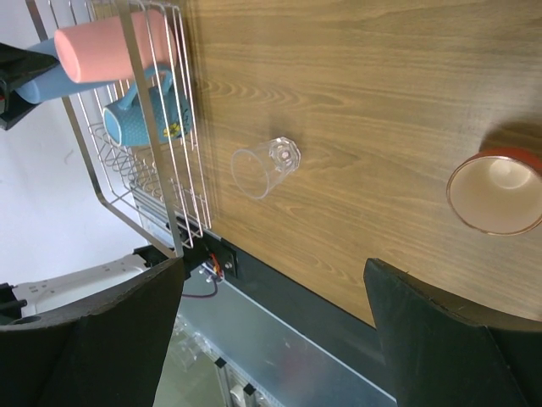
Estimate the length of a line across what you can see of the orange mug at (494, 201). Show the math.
Physical span ≈ 6.4 cm
Endpoints: (494, 148), (494, 234)
Span in pixels = 234 − 148 = 86 px
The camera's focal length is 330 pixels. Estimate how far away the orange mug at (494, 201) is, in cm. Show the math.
Distance = focal length × physical span ÷ span in pixels = 330 × 6.4 ÷ 86 = 24.6 cm
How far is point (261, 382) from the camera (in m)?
0.876
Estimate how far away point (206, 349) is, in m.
1.073
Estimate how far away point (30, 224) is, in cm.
73.0
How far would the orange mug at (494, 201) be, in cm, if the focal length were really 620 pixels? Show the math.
Distance = focal length × physical span ÷ span in pixels = 620 × 6.4 ÷ 86 = 46.1 cm
